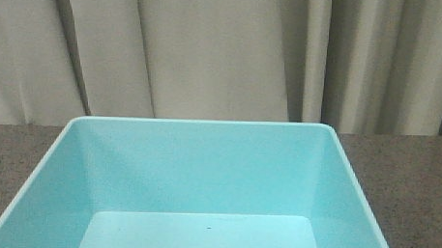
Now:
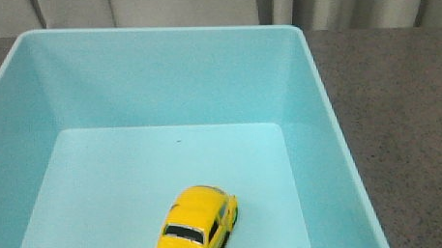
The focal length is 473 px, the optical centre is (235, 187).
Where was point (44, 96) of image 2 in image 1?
[85, 178]
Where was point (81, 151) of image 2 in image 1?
[113, 233]
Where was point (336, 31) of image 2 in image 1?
[362, 135]
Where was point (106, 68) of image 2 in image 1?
[147, 156]
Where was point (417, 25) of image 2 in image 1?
[441, 133]
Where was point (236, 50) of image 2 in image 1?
[271, 145]
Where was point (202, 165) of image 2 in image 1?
out of view
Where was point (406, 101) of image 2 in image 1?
[435, 204]
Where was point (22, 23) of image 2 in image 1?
[70, 113]
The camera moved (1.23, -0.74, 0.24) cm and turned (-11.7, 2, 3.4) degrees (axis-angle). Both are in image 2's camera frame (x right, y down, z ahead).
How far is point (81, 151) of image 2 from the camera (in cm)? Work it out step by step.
Same point in image 1: (113, 233)
Lens distortion: small
Corrected for the turn = (113, 233) rotated by (11.7, -2, -3.4) degrees = (95, 144)
Parallax in x = 95 - 81 = 14 px
Pixels from centre = 95 - 235 = -140 px
Depth = (focal length * move right - pixels from centre * move ahead) / parallax = (473 * 1.23 - (-140) * 0.24) / 14 = (581.79 - (-33.6)) / 14 = 615.39 / 14 = 44.0 cm
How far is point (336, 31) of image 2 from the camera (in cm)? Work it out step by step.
Same point in image 1: (362, 135)
Lens distortion: small
Corrected for the turn = (362, 135) rotated by (11.7, -2, -3.4) degrees = (344, 27)
Parallax in x = 344 - 336 = 8 px, too small to triangulate
Depth by eye ≈ 64.3 cm
